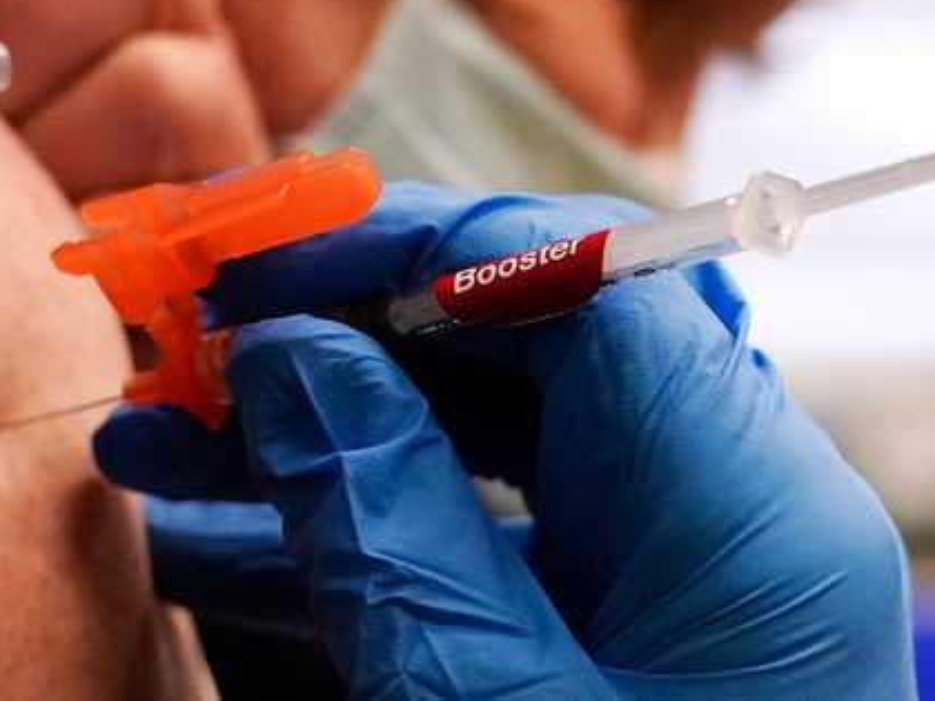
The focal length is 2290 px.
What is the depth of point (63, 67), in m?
0.38
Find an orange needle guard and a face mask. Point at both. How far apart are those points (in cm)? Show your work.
Orange needle guard: pixel (192, 254), depth ≈ 31.7 cm
Face mask: pixel (470, 110), depth ≈ 49.4 cm
Offset across the image ≈ 6.1 cm
Depth offset = 49.4 − 31.7 = 17.7 cm
Total distance = √(offset across the image² + depth offset²) = √(6.1² + 17.7²) = 18.7 cm
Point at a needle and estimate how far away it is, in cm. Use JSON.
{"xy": [54, 412], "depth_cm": 34.4}
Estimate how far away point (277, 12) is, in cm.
42.7
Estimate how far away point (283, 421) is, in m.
0.32
